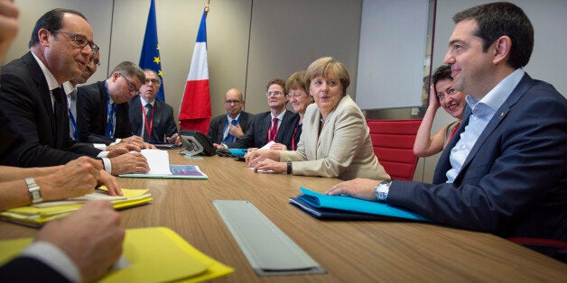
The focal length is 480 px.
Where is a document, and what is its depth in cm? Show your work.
Pixel: (173, 173)
Edge pixels: (118, 175), (208, 176)
Apparent size = sqrt((208 - 118)^2 + (176 - 175)^2) = 90 px
Real size: about 28.4 cm
Depth = focal length * real size / apparent size = 480 * 28.4 / 90 = 151.5 cm
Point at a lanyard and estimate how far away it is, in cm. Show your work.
Pixel: (110, 114)
Edge pixels: (106, 81), (111, 137)
Apparent size = sqrt((111 - 106)^2 + (137 - 81)^2) = 56 px
Real size: about 34.3 cm
Depth = focal length * real size / apparent size = 480 * 34.3 / 56 = 294.0 cm
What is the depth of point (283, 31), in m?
4.164
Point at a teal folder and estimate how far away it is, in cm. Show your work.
Pixel: (350, 207)
Edge pixels: (292, 202), (430, 220)
Apparent size = sqrt((430 - 292)^2 + (220 - 202)^2) = 139 px
Real size: about 30.3 cm
Depth = focal length * real size / apparent size = 480 * 30.3 / 139 = 104.6 cm
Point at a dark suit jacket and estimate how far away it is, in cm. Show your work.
Pixel: (505, 171)
Edge pixels: (438, 222), (566, 123)
Apparent size = sqrt((566 - 438)^2 + (222 - 123)^2) = 162 px
Real size: about 36.6 cm
Depth = focal length * real size / apparent size = 480 * 36.6 / 162 = 108.4 cm
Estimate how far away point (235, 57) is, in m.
4.104
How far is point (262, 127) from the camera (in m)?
3.218
